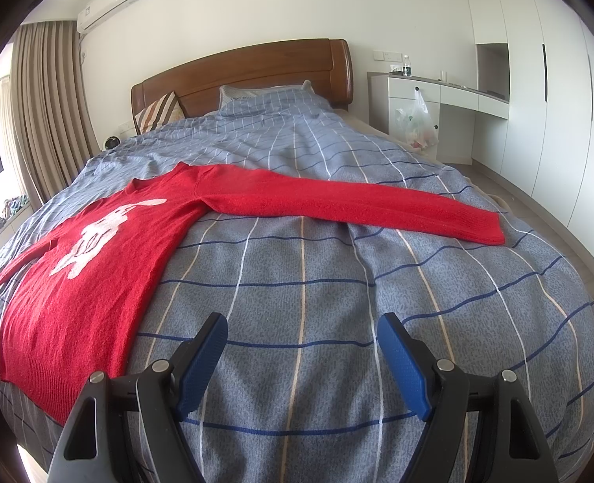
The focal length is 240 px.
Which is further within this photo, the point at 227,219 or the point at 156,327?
the point at 227,219

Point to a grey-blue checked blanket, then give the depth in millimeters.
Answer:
[337, 297], 160 millimeters

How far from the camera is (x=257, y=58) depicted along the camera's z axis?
53.66 inches

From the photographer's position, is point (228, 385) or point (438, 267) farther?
point (438, 267)

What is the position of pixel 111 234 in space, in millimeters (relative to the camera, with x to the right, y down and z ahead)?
(-248, -13, 255)

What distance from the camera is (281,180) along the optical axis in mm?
326

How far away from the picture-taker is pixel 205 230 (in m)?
0.238

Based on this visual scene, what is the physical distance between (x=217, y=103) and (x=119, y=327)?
1.798 m

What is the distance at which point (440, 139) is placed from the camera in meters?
1.800

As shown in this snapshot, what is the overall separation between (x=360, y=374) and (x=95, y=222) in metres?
0.453

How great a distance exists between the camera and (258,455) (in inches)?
3.22

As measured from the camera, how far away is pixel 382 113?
143.2cm

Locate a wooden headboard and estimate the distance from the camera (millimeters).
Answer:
(243, 72), 1407 millimeters

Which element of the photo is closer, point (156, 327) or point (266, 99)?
point (156, 327)

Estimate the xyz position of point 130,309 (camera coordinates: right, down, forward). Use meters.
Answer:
(-0.126, 0.049, 0.146)

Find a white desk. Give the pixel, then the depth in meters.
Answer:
(436, 92), 1.201 meters

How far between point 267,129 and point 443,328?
2.680 ft

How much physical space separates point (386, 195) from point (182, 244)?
21.8 cm

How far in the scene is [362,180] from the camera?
0.292 m

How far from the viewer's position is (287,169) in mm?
358
